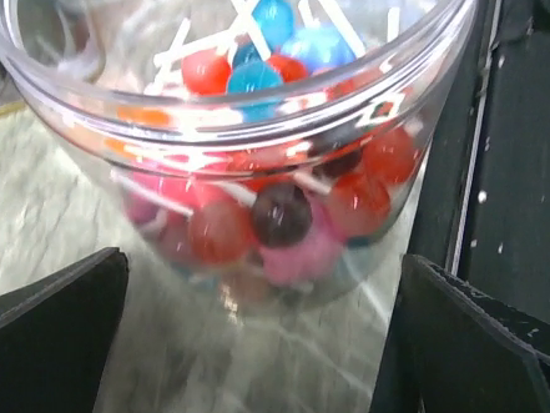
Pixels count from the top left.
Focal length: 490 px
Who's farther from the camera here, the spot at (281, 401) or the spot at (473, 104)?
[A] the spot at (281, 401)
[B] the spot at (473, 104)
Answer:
[B] the spot at (473, 104)
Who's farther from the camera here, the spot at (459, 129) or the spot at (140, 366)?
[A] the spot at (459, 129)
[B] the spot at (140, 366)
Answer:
[A] the spot at (459, 129)
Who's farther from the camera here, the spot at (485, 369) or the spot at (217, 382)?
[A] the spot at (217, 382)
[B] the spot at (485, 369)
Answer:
[A] the spot at (217, 382)
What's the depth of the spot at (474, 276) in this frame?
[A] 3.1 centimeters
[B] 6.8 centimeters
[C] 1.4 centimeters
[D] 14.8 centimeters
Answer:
[D] 14.8 centimeters
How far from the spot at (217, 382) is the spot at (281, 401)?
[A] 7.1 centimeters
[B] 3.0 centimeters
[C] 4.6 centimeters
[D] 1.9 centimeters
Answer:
[D] 1.9 centimeters
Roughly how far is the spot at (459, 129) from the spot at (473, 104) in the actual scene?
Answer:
1.3 centimeters
